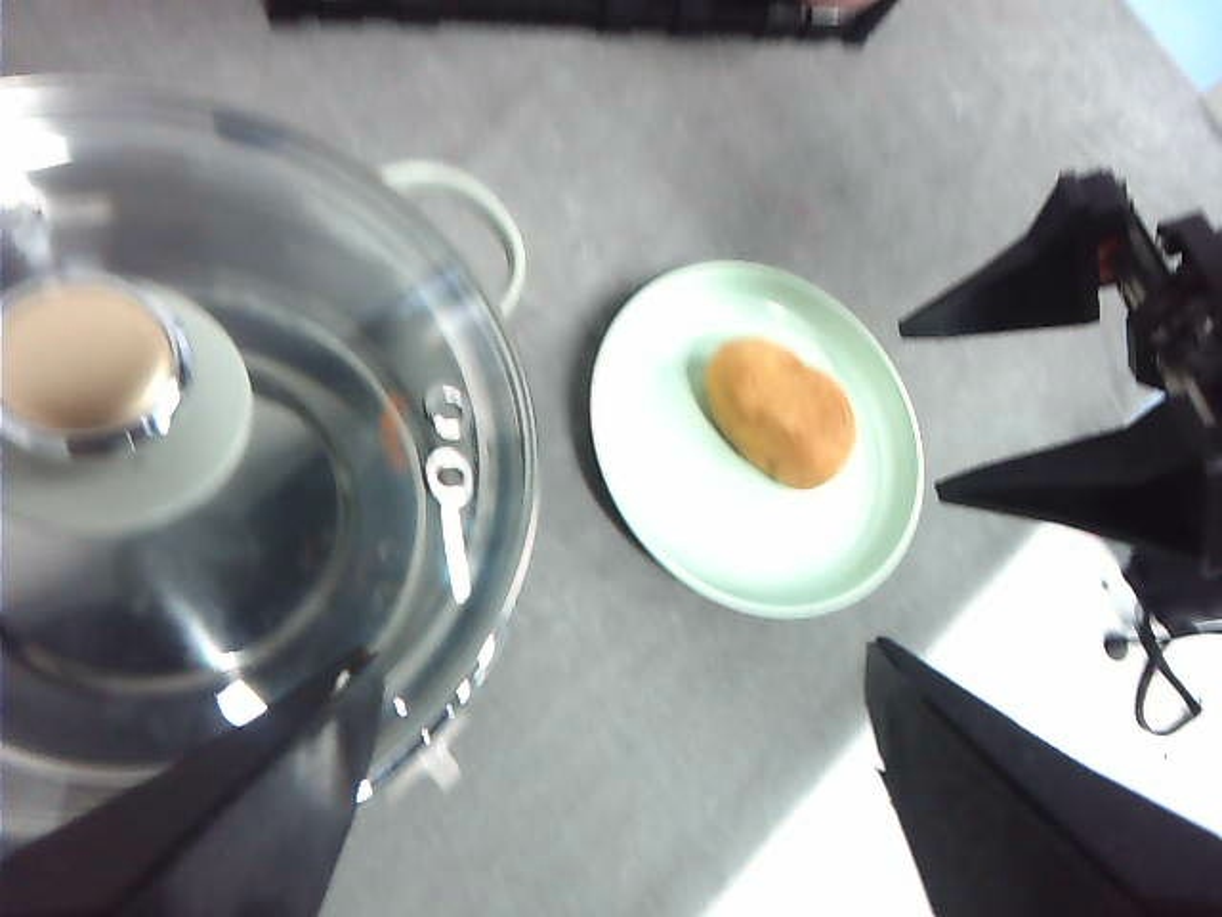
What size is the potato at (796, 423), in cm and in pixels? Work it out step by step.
Real size: about 8.9 cm
Edge pixels: (708, 369), (847, 455)
Apparent size = sqrt((847 - 708)^2 + (455 - 369)^2) = 163 px
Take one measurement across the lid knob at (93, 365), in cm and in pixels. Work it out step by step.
Real size: about 4.3 cm
Edge pixels: (93, 279), (93, 451)
Apparent size = 451 - 279 = 172 px
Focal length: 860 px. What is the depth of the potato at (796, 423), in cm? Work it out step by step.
Depth = focal length * real size / apparent size = 860 * 8.9 / 163 = 47.0 cm
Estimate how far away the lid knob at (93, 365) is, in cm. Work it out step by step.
Depth = focal length * real size / apparent size = 860 * 4.3 / 172 = 21.5 cm
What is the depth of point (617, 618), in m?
0.436
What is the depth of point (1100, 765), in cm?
50.5
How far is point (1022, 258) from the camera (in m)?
0.300
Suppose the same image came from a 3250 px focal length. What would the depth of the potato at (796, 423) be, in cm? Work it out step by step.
Depth = focal length * real size / apparent size = 3250 * 8.9 / 163 = 177.5 cm
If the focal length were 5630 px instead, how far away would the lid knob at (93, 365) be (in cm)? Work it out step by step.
Depth = focal length * real size / apparent size = 5630 * 4.3 / 172 = 140.8 cm
